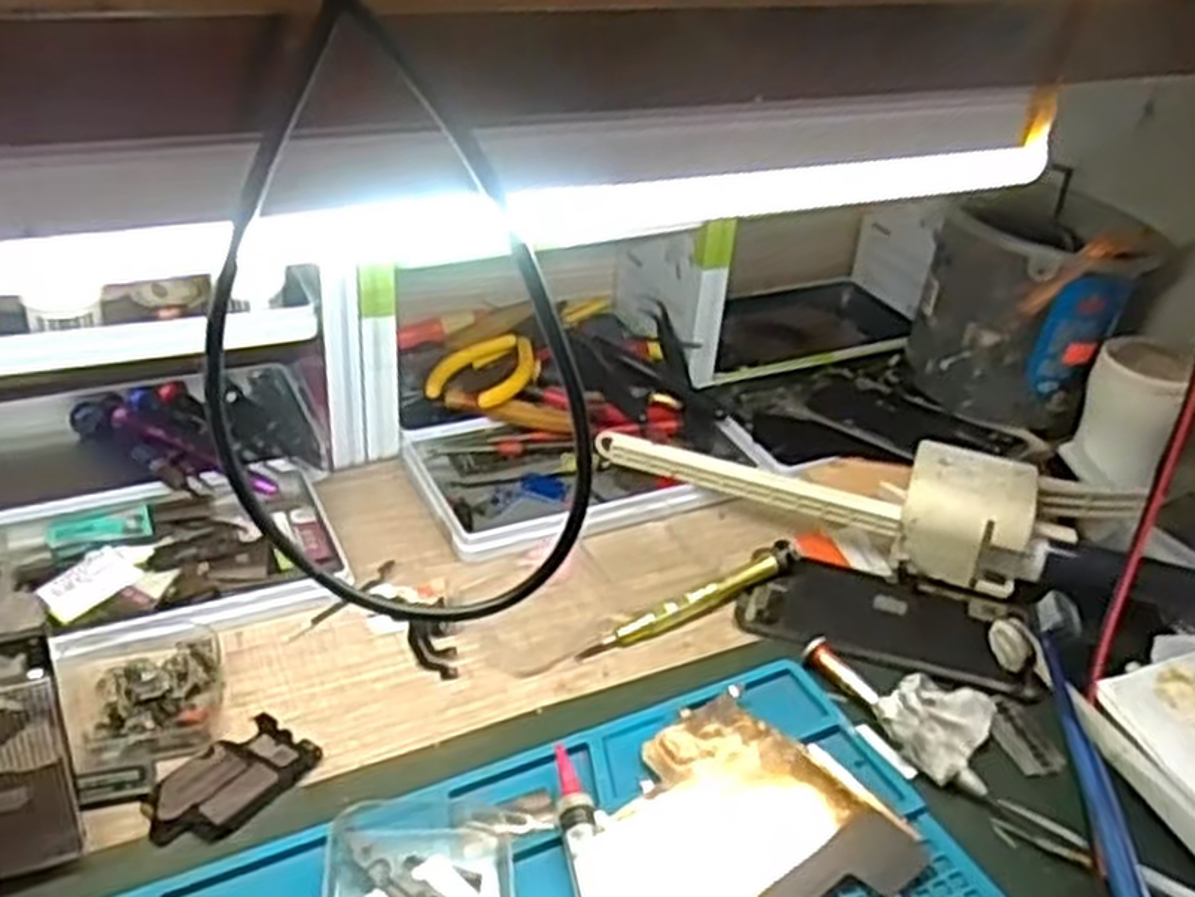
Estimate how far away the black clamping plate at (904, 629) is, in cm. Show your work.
Opposite edges: (735, 606), (1036, 680)
Real size ≈ 14.7 cm
Size in the image = sqrt((1036 - 735)^2 + (680 - 606)^2) = 310 px
Focal length ≈ 1100 px
Distance from the camera = focal length * real size / size in the image = 1100 * 14.7 / 310 = 52.2 cm
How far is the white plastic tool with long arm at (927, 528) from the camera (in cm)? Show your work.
Opposite edges: (604, 432), (1050, 547)
Real size ≈ 23.8 cm
Size in the image = sqrt((1050 - 604)^2 + (547 - 432)^2) = 461 px
Distance from the camera = focal length * real size / size in the image = 1100 * 23.8 / 461 = 56.8 cm
